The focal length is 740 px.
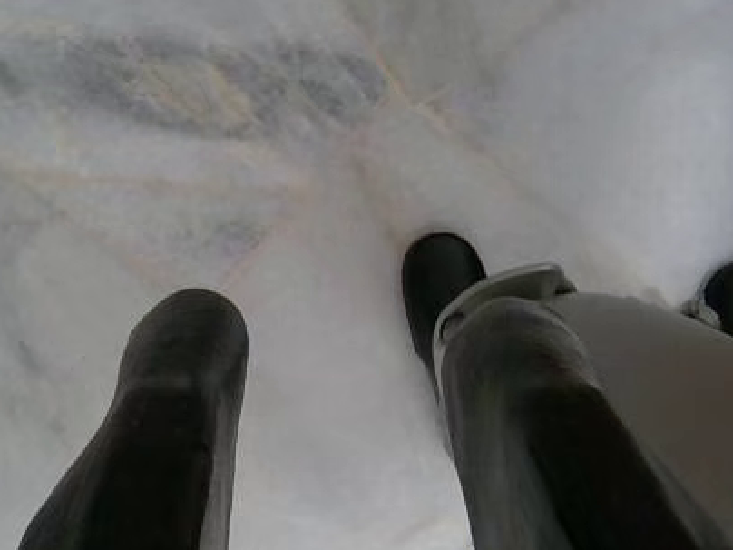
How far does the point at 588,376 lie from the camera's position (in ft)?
0.28

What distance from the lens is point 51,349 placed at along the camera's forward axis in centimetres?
61.9

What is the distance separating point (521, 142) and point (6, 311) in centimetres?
46.4

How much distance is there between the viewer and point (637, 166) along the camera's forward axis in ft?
2.10

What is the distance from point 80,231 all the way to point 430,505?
15.17 inches

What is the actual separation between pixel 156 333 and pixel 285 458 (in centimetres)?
56.6

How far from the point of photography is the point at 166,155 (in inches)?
24.20

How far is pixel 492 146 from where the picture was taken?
629mm

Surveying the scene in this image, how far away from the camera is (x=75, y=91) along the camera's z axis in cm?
60.9

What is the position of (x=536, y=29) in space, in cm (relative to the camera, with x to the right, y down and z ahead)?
(13.7, -20.0, 62.8)

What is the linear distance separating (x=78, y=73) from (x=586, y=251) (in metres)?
0.45

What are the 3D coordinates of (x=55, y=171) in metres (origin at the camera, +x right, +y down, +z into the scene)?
(-0.265, -0.088, 0.611)

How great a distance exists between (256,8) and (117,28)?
118 millimetres

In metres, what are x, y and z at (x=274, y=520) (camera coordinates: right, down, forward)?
(-0.080, 0.216, 0.634)

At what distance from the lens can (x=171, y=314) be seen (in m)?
0.09

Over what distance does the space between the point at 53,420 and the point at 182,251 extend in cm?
19.0

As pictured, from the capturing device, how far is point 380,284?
62.9 centimetres

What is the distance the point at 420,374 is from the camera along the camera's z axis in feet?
2.08
